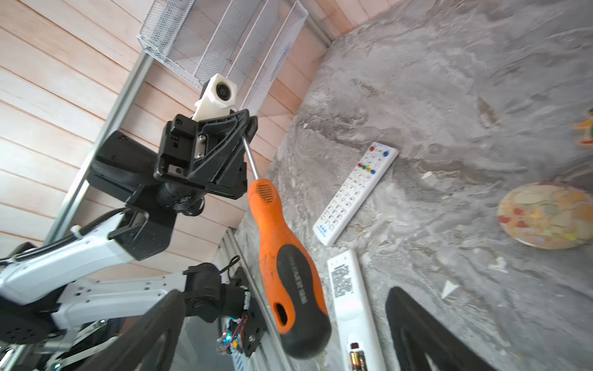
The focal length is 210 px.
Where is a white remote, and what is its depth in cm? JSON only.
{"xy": [380, 155], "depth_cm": 33.3}
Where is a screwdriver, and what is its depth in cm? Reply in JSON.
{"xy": [291, 280], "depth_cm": 10.1}
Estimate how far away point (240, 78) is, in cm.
60.3
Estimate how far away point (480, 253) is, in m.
0.207
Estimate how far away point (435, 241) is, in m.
0.241
